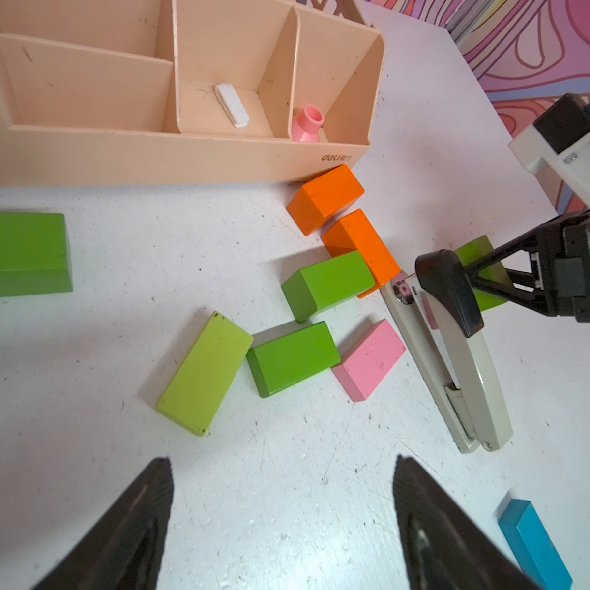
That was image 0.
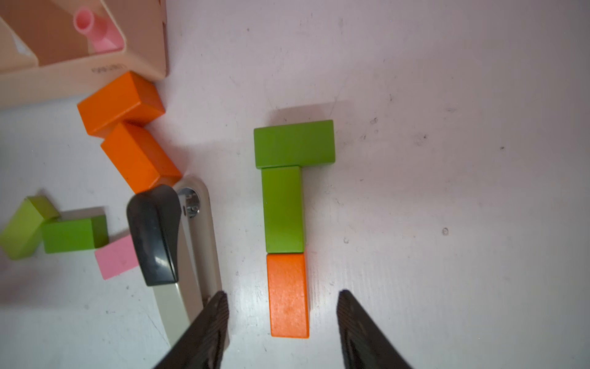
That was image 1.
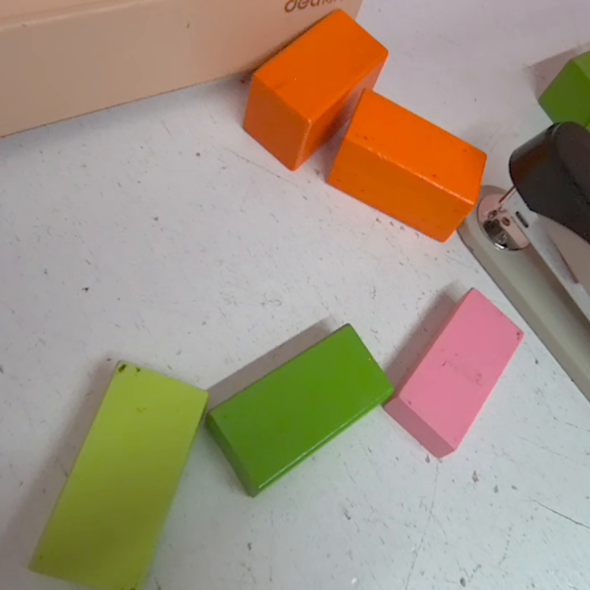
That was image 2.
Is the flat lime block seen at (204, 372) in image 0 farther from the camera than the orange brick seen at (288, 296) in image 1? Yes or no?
Yes.
